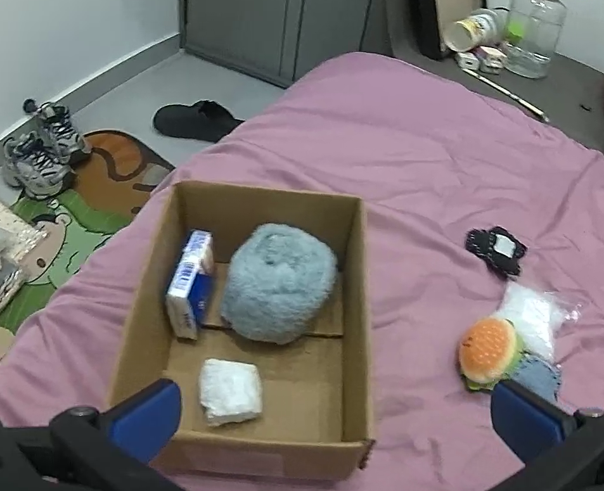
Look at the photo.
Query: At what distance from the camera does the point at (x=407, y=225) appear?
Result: Close to 18.6 inches.
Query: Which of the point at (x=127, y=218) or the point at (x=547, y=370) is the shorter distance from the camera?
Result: The point at (x=547, y=370), by the look of it.
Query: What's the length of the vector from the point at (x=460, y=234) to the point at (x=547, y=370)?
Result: They're about 7.0 inches apart.
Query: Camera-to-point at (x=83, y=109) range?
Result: Looks like 53.7 inches.
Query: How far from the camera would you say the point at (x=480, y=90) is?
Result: Depth: 29.9 inches.
